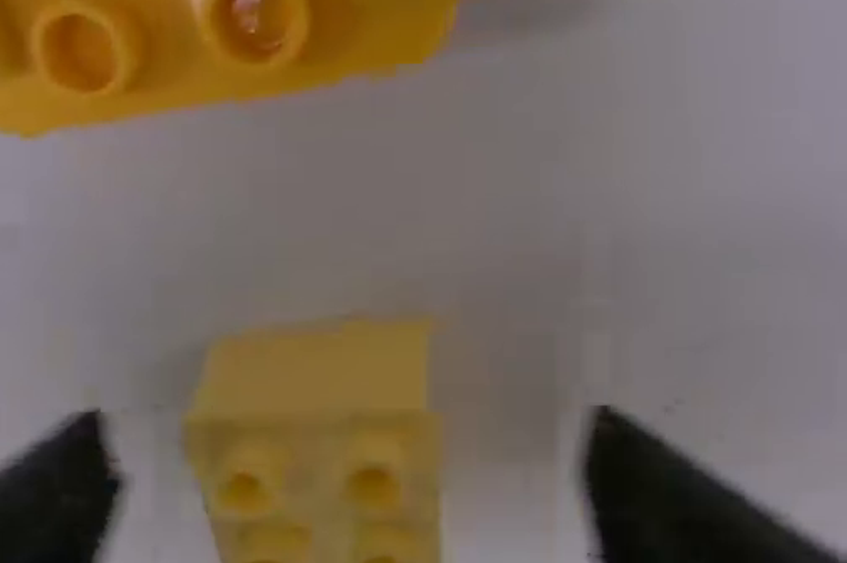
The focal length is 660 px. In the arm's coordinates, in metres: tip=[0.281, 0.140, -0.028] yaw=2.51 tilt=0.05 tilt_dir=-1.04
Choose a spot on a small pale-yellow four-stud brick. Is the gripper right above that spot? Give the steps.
Small pale-yellow four-stud brick: pixel (317, 468)
Where the gripper would land: (349, 446)
Offset right in the picture ≈ -0.003 m
Offset up in the picture ≈ 0.008 m (measured in the arm's xy plane; from this camera angle, the point appears below the landing spot)
Picture right, in the arm's axes = (cos(yaw), sin(yaw)) = (cos(2.51), sin(2.51)) = (-0.807, 0.590)
Picture up, in the arm's axes = (-sin(yaw), cos(yaw)) = (-0.590, -0.807)
Move = offset right × picture right + offset up × picture up = -0.003 × (-0.807, 0.590) + 0.008 × (-0.590, -0.807) = (-0.002, -0.008) m
Target = tip + move = (0.281, 0.140) + (-0.002, -0.008) = (0.279, 0.132) m
Length of the move = √((-0.002)² + (-0.008)²) = 0.008 m
Lined up (within 0.02 m)? 0.008 < 0.02, so yes
